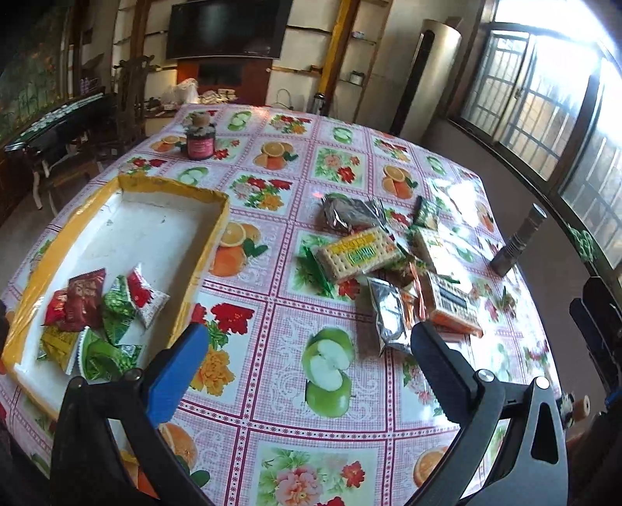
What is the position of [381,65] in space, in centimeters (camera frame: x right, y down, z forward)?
(65.3, -170.5, 156.4)

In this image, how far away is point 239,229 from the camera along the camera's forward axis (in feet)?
0.947

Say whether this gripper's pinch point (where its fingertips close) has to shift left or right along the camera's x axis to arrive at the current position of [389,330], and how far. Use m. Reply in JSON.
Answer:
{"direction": "right", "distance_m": 0.077}

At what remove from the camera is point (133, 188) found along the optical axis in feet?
0.841

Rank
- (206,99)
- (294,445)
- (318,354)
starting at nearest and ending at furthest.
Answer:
1. (294,445)
2. (318,354)
3. (206,99)

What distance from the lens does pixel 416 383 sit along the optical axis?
0.641ft

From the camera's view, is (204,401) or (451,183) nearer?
(204,401)

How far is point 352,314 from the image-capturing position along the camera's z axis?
239 millimetres

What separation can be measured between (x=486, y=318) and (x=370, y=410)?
23.1 centimetres

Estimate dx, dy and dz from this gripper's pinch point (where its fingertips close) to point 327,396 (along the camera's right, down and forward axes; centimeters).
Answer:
(1.6, 8.2, 4.6)

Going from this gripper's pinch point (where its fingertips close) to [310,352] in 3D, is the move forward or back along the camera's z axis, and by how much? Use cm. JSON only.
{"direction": "forward", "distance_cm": 7.1}

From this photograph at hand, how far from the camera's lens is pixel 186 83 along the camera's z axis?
5.382 feet

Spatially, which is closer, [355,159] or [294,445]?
[294,445]

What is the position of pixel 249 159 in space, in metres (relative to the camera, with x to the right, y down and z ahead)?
(-0.109, -0.181, 0.412)

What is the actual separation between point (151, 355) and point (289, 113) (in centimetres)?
56.8

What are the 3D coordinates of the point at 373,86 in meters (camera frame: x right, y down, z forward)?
(0.588, -1.554, 1.725)

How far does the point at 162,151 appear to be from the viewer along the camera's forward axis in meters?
0.386

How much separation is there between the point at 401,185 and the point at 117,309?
0.472 m

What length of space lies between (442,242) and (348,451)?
313 mm

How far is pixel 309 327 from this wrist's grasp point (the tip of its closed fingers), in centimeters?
9.4

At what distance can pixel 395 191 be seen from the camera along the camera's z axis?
419 mm

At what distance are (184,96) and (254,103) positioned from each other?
2.357 ft

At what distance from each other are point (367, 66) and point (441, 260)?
86.61 inches

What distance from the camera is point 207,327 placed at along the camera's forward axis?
0.196 metres

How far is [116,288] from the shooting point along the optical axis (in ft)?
0.517

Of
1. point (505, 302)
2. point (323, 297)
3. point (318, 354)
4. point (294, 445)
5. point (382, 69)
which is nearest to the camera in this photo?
point (294, 445)

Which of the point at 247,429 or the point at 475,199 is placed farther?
the point at 475,199
